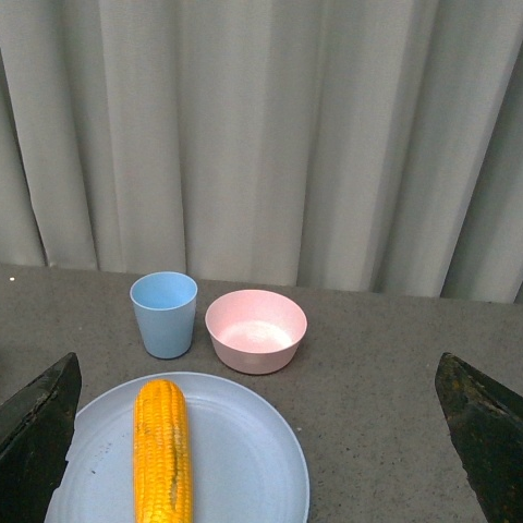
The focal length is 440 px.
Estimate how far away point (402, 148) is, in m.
0.565
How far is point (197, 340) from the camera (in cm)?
54.8
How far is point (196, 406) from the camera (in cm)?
44.3
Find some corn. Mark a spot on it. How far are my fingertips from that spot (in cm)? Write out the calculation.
Where the fingertips would meet: pixel (248, 364), depth ≈ 10.0 cm
Corn: pixel (161, 449), depth ≈ 35.1 cm
Ahead = object depth − fingertip depth = 35.1 − 10.0 = 25.1 cm
Right of the fingertips ≈ -5.0 cm
Down from the fingertips ≈ 12.6 cm
Straight-line distance = √(ahead² + right² + down²) = √(25.1² + (-5.0)² + 12.6²) = 28.5 cm
